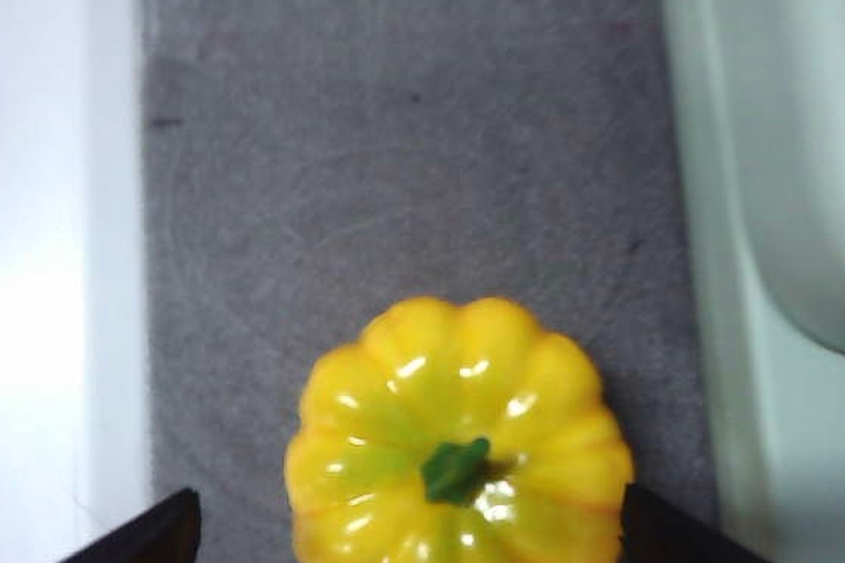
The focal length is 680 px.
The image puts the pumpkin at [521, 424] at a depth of 0.144 meters.
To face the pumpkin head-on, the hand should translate 0.022 meters to the right and 0.005 meters up.
